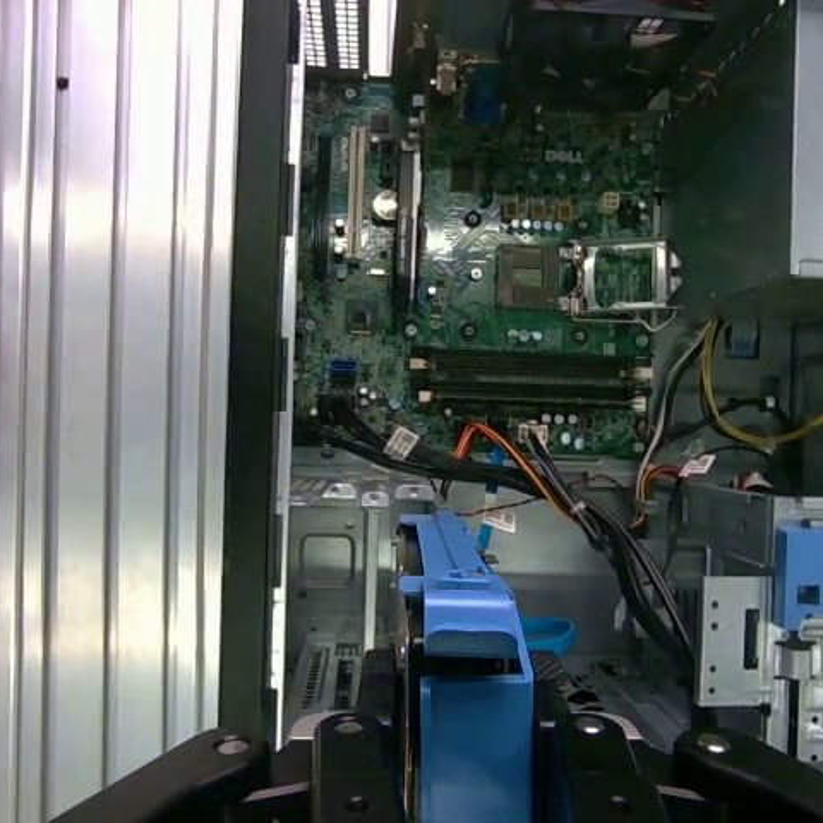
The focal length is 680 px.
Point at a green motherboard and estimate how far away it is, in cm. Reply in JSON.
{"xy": [522, 187], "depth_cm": 45.8}
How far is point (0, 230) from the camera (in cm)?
45.5
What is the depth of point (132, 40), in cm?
46.0
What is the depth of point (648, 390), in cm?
44.8
